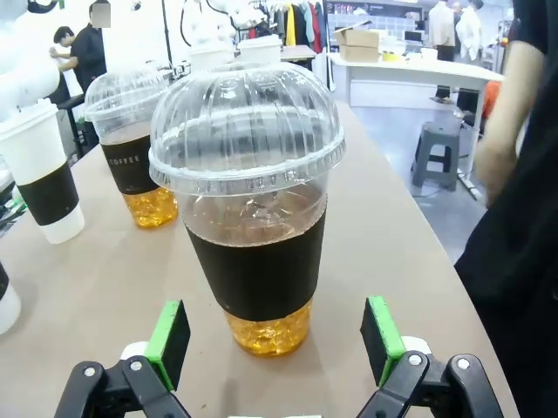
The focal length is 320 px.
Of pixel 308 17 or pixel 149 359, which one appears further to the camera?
pixel 308 17

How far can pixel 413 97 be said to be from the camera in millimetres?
4158

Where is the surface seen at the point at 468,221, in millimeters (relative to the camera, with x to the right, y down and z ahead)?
(1173, 29, 1727)

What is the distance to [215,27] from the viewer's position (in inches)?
94.11

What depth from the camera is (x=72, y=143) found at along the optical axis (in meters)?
2.872

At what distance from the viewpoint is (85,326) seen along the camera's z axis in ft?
0.744

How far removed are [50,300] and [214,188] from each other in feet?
0.878

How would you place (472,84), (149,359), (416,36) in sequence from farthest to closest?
1. (416,36)
2. (472,84)
3. (149,359)

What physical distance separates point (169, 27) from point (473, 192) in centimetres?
263.5

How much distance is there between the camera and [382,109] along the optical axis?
3968mm

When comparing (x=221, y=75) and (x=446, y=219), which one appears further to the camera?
(x=446, y=219)

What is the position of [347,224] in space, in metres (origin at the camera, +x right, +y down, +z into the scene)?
(0.071, 0.008, 0.327)

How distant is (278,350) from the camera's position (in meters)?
0.199

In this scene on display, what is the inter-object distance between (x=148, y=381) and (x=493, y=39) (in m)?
5.855

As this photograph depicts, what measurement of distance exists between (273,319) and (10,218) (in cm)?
84.3

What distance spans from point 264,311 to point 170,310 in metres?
0.056

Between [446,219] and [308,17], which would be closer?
[446,219]

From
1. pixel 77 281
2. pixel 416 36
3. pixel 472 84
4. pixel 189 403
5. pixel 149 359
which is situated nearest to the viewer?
pixel 149 359

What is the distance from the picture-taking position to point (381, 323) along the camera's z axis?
110mm

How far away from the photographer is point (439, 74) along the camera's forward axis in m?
1.514

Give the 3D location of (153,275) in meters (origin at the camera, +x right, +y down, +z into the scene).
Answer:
(-0.120, 0.056, 0.280)

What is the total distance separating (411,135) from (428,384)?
130.19 inches

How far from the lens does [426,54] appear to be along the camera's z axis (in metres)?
1.643
